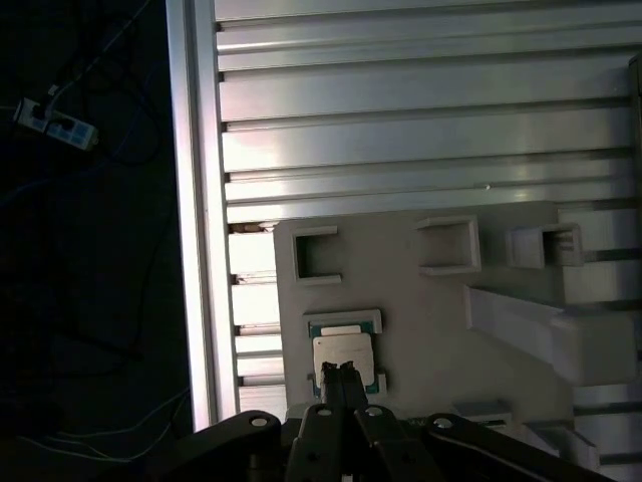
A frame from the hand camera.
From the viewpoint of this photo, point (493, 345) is 302 millimetres away.
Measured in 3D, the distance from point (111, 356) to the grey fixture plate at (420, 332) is 1106 millimetres.
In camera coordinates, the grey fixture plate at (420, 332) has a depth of 302 millimetres.
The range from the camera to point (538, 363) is 302 millimetres.
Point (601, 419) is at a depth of 306 millimetres.
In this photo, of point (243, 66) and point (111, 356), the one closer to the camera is point (243, 66).
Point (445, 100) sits 307 millimetres from the camera.
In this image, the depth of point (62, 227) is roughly 1140 millimetres.
